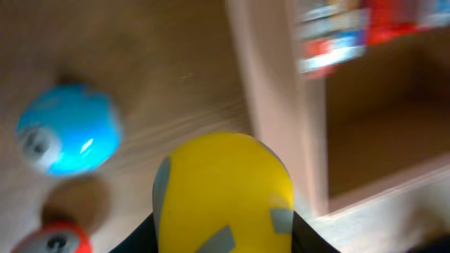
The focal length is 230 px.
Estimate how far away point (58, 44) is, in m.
0.166
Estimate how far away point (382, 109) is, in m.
0.250
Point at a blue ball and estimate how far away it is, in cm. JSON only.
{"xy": [69, 133], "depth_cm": 14.0}
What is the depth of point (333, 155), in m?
0.198
